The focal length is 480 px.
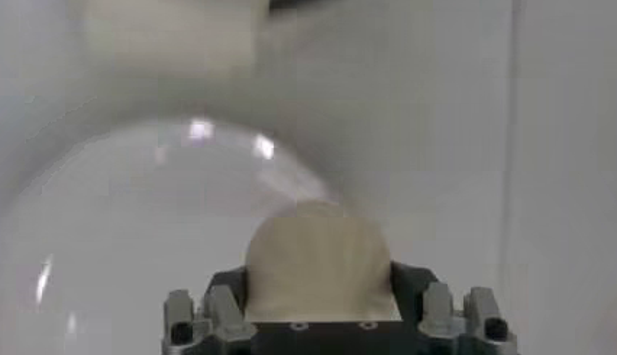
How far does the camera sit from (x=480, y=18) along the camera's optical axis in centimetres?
49.2

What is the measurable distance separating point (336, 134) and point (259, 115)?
0.245ft

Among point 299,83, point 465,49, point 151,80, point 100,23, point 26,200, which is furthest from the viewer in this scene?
point 465,49

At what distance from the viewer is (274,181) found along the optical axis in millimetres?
418

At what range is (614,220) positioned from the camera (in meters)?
0.532

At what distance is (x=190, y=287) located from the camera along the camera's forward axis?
407mm

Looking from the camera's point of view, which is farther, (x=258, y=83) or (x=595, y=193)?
(x=595, y=193)

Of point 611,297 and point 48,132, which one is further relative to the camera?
point 611,297

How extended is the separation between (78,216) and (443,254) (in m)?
0.338

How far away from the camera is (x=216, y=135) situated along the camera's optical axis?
40.0cm

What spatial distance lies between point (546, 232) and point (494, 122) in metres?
0.130

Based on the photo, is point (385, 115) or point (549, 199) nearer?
point (385, 115)

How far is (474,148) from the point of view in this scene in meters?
0.490

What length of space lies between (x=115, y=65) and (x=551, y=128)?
1.433ft

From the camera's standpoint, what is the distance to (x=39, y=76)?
377 millimetres

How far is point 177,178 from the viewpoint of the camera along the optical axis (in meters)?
0.400

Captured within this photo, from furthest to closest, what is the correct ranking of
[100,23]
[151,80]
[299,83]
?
[299,83] > [151,80] > [100,23]

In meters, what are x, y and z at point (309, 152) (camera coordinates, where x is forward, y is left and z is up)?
(0.442, 0.000, 0.023)

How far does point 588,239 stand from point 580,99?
0.153m

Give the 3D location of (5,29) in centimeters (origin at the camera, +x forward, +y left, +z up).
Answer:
(37.0, 24.2, 11.7)

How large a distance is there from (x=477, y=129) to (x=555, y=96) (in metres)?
0.099

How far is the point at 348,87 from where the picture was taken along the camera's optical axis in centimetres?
45.3

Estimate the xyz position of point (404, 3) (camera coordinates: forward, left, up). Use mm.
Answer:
(468, -95, 171)
